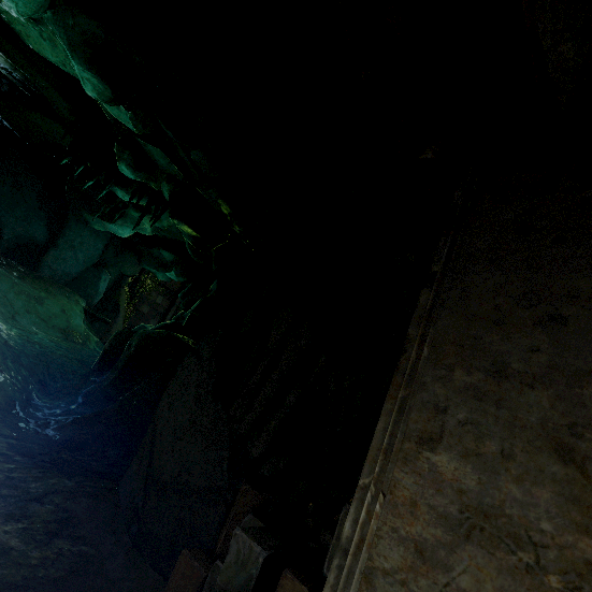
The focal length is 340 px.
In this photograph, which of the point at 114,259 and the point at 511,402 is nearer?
the point at 511,402

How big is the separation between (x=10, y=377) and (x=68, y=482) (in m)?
5.58

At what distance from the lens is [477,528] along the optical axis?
0.75m

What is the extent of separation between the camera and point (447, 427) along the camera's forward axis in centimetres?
90

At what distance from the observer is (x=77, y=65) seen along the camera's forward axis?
8.53 metres

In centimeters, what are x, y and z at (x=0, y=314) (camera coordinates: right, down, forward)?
(-1226, 78, 1494)

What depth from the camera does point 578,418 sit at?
734mm

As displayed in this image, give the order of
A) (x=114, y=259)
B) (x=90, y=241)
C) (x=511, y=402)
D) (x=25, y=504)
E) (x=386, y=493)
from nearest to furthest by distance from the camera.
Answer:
(x=511, y=402)
(x=386, y=493)
(x=25, y=504)
(x=90, y=241)
(x=114, y=259)

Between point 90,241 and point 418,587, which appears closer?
point 418,587

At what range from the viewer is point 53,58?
32.3 ft

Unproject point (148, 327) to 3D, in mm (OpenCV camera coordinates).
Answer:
(-6839, 1476, 16443)

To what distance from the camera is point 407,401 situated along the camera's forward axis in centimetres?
115

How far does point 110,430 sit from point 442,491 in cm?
874

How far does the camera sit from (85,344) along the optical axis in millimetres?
19552

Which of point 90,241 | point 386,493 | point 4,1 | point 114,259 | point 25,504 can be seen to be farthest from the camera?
point 114,259

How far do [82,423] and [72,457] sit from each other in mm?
1676

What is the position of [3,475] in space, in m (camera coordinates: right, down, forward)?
(-3.78, 2.34, 4.63)

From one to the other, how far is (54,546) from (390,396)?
4.24 meters

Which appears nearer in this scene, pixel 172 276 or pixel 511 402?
pixel 511 402

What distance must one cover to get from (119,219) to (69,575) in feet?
61.1

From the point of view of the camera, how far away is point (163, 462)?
4.31m

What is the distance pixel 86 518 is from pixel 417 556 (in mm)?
4888

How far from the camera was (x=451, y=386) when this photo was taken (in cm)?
94
